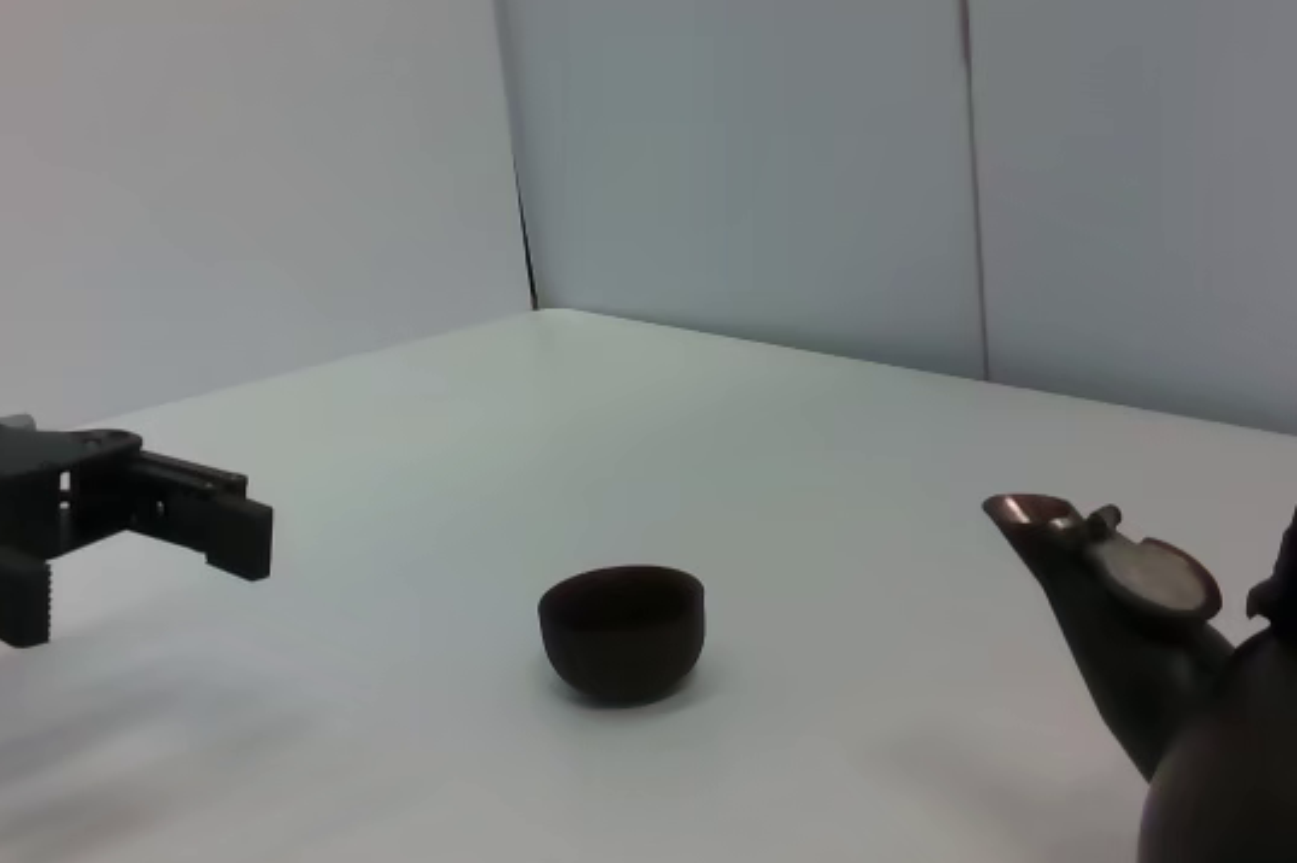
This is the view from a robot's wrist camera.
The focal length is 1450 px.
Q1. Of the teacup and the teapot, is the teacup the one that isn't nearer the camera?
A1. yes

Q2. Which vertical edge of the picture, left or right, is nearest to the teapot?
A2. right

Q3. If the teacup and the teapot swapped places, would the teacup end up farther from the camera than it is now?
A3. no

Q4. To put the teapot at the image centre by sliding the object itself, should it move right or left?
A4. left

